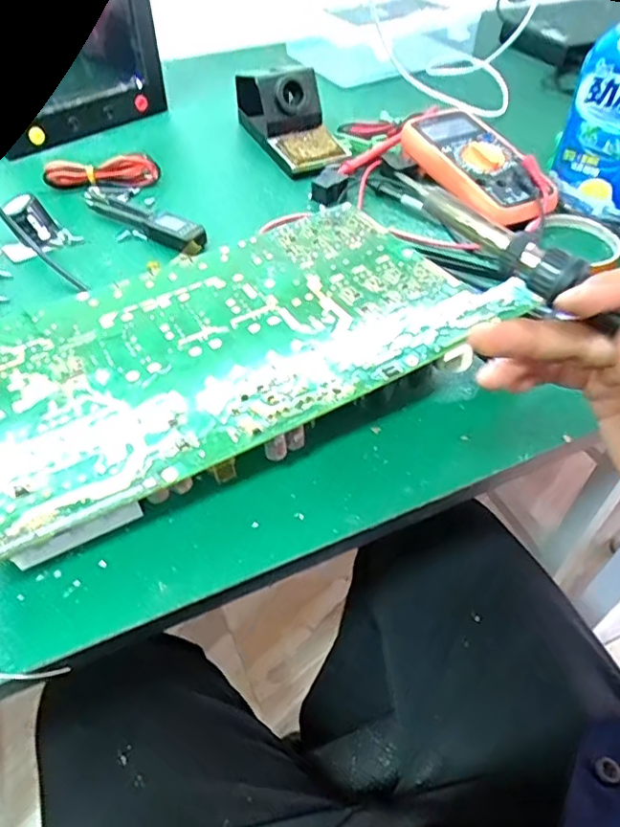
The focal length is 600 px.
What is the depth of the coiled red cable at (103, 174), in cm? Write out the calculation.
Edges: (43, 172), (159, 170)
Real span across the line of sight ≈ 11.7 cm
Span in the image = √((159 - 43)² + (172 - 170)²) = 116 px
Depth = focal length × real span / span in the image = 600 × 11.7 / 116 = 60.5 cm
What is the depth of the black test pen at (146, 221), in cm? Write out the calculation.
Edges: (85, 195), (206, 245)
Real span across the line of sight ≈ 12.2 cm
Span in the image = √((206 - 85)² + (245 - 195)²) = 131 px
Depth = focal length × real span / span in the image = 600 × 12.2 / 131 = 55.9 cm
